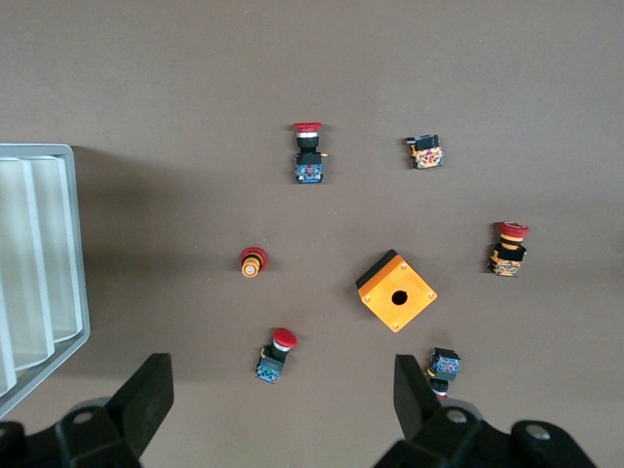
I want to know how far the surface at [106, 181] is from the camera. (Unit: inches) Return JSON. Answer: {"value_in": 20.3}
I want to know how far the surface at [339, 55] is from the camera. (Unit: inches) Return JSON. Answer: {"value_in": 19.2}
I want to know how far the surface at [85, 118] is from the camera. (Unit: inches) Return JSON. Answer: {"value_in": 19.5}
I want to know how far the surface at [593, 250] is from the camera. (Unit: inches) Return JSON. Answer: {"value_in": 22.3}
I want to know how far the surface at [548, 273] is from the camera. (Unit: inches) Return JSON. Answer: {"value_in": 22.5}
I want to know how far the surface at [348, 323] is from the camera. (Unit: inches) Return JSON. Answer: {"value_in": 22.8}
